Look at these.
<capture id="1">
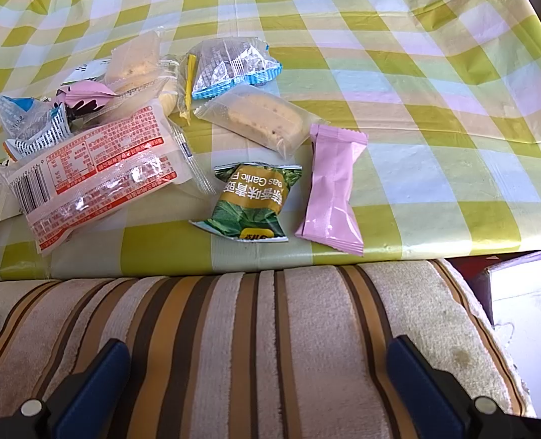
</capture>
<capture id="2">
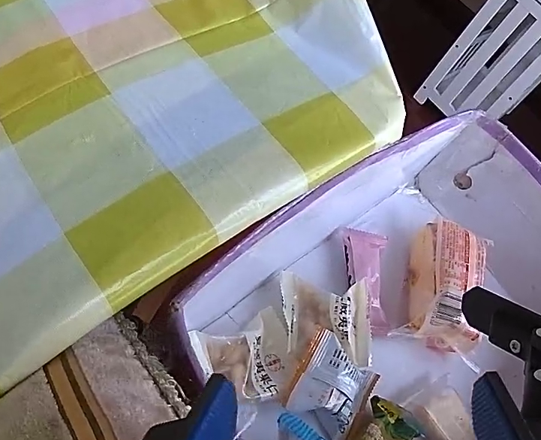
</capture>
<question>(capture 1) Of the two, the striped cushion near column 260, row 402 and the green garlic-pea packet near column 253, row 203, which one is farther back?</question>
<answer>That's the green garlic-pea packet.</answer>
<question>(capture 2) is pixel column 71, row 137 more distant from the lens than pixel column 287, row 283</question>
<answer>No</answer>
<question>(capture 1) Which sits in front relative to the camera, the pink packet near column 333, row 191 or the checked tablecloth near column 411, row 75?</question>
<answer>The pink packet is closest.</answer>
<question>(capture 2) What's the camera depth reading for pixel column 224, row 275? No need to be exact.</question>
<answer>Approximately 0.24 m.</answer>
